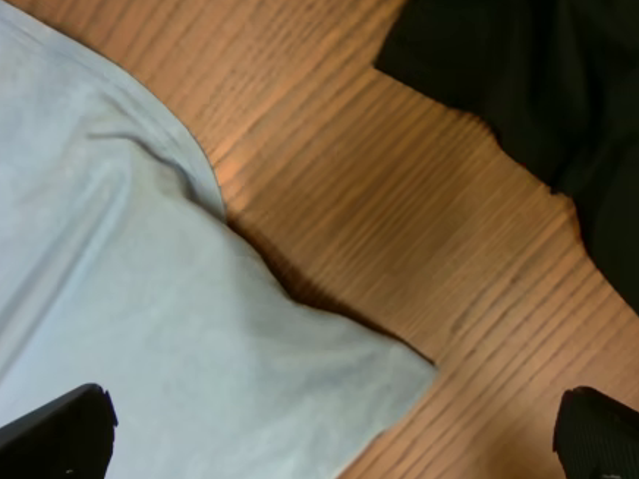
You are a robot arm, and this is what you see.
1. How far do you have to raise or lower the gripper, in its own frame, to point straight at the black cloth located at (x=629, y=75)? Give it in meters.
Go 0.048 m up.
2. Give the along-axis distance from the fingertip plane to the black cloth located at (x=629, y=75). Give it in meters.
That'd be 0.167 m.
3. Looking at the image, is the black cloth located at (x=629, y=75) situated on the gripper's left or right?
It's right for the black cloth located at (x=629, y=75).
